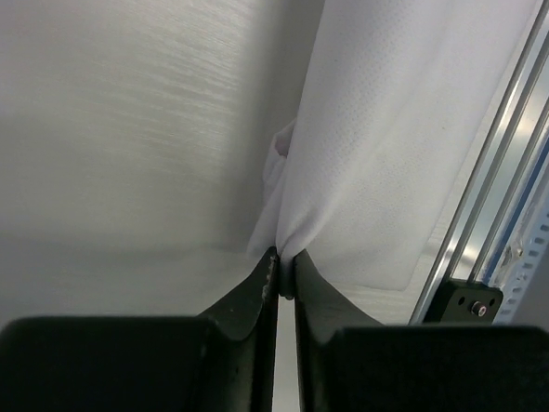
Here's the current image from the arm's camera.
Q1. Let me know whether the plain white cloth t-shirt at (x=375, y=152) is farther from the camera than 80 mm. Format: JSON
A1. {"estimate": true}

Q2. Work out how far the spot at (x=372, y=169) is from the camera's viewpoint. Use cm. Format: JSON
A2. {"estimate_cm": 16}

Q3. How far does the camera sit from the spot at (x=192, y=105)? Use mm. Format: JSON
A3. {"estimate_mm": 135}

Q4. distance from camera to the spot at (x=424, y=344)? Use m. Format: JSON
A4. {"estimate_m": 0.03}

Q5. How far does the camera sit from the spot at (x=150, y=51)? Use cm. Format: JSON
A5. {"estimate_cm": 12}

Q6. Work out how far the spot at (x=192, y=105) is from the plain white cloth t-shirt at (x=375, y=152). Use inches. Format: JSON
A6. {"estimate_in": 3}

